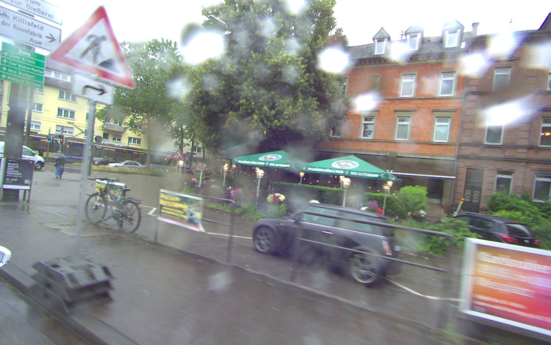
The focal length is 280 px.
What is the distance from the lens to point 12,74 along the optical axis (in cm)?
806

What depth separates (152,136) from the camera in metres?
3.30

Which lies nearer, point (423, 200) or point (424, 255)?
point (424, 255)

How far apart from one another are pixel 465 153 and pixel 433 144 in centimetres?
221

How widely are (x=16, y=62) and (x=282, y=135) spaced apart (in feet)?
48.6

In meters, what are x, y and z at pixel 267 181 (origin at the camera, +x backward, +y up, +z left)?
(-23.59, -0.14, 0.80)

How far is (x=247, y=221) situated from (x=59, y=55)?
10.8 meters

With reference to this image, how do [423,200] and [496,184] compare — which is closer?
[423,200]

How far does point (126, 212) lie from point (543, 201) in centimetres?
2483

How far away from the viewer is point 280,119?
1726cm

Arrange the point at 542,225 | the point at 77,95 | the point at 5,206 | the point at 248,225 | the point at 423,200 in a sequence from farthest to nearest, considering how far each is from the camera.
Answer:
1. the point at 542,225
2. the point at 248,225
3. the point at 423,200
4. the point at 5,206
5. the point at 77,95

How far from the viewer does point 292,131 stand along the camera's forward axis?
20490 mm

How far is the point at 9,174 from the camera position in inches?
321

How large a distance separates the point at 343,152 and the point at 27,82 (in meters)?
21.5

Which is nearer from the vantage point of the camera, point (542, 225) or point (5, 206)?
point (5, 206)

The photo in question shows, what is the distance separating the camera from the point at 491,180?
66.3 feet

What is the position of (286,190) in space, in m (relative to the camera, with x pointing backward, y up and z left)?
(-20.13, -0.70, -0.69)

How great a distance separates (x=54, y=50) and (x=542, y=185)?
26666mm

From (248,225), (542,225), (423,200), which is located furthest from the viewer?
(542,225)

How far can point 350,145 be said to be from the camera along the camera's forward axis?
25145 mm

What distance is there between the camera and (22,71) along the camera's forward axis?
325 inches

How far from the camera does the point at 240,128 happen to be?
18.3m

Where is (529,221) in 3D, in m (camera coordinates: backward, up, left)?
(-13.91, -1.95, -12.40)
